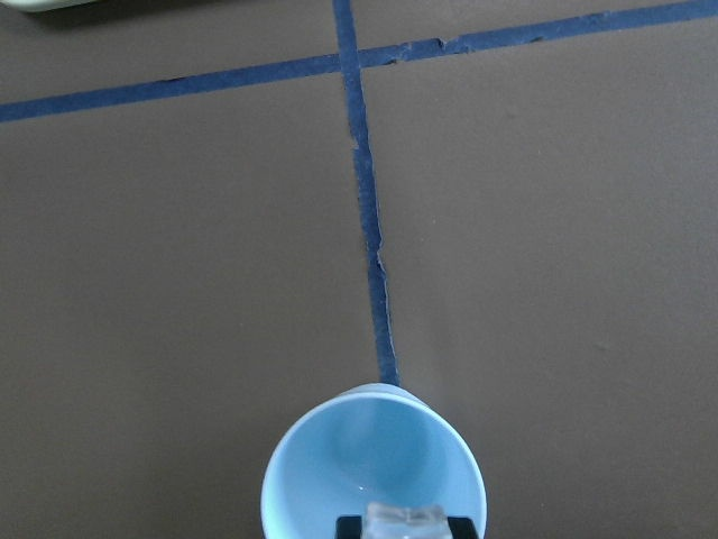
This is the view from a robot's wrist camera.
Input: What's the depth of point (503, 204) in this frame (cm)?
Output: 26.5 centimeters
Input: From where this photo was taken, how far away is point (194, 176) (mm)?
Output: 275 millimeters
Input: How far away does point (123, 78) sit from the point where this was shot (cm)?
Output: 28.0 centimeters
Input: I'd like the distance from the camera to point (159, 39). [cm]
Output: 28.0 centimeters
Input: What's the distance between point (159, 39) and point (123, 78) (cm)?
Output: 2.8 centimeters
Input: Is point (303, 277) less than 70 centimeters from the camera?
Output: Yes
